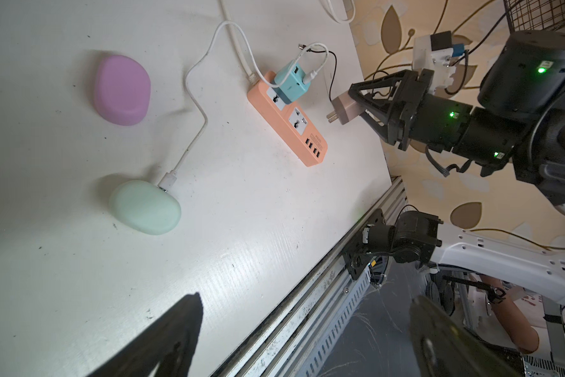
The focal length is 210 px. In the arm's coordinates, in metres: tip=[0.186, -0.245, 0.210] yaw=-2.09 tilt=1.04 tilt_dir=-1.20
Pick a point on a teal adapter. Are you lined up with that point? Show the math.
Teal adapter: at (292, 88)
Going straight down, the gripper lands at: (170, 272)
Gap right in the picture ≈ 0.103 m
Gap up in the picture ≈ 0.229 m
Picture right, in the arm's axes = (cos(yaw), sin(yaw)) = (cos(-2.09), sin(-2.09)) = (-0.496, -0.868)
Picture up, in the arm's axes = (-sin(yaw), cos(yaw)) = (0.868, -0.496)
Move = gap right × picture right + gap up × picture up = 0.103 × (-0.496, -0.868) + 0.229 × (0.868, -0.496) = (0.148, -0.203) m
Goal = tip + move = (0.186, -0.245) + (0.148, -0.203) = (0.334, -0.448) m
Distance to move = √(0.148² + (-0.203)²) = 0.251 m
Lined up (within 0.02 m)? 0.251 ≥ 0.02, so no
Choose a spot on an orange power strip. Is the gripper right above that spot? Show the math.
Orange power strip: at (288, 119)
Going straight down, the gripper lands at: (170, 272)
Gap right in the picture ≈ 0.124 m
Gap up in the picture ≈ 0.204 m
Picture right, in the arm's axes = (cos(yaw), sin(yaw)) = (cos(-2.09), sin(-2.09)) = (-0.496, -0.868)
Picture up, in the arm's axes = (-sin(yaw), cos(yaw)) = (0.868, -0.496)
Move = gap right × picture right + gap up × picture up = 0.124 × (-0.496, -0.868) + 0.204 × (0.868, -0.496) = (0.116, -0.209) m
Goal = tip + move = (0.186, -0.245) + (0.116, -0.209) = (0.302, -0.454) m
Distance to move = √(0.116² + (-0.209)²) = 0.239 m
Lined up (within 0.02 m)? 0.239 ≥ 0.02, so no
